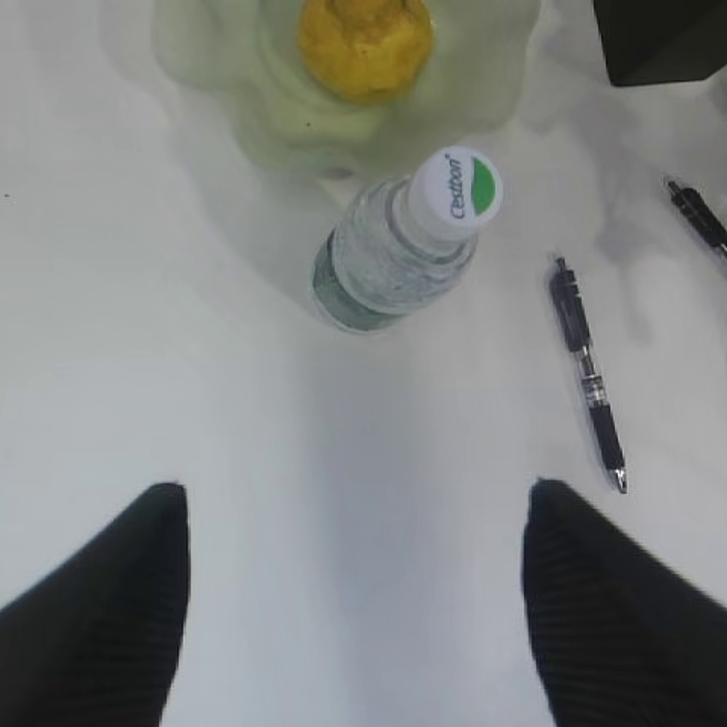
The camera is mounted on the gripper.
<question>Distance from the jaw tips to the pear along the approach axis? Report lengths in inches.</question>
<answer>12.7 in.</answer>
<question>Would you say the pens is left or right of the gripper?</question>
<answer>Right.</answer>
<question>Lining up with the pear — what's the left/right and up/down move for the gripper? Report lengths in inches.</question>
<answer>Right 0.2 in / up 3.1 in.</answer>
